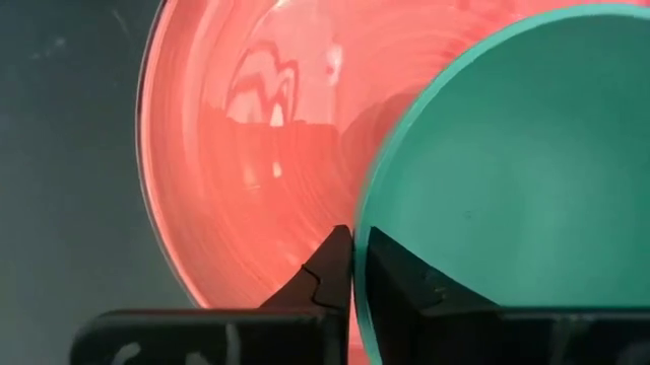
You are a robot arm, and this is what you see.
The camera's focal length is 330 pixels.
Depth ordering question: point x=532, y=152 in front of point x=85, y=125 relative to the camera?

Yes.

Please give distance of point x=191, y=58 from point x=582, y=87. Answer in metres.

Approximately 0.146 metres.

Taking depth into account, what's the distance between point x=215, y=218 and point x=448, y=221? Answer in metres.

Approximately 0.100 metres.

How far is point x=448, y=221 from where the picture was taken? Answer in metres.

Approximately 0.128 metres.

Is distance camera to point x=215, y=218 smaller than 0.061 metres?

No.

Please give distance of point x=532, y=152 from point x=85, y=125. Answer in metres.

Approximately 0.202 metres.

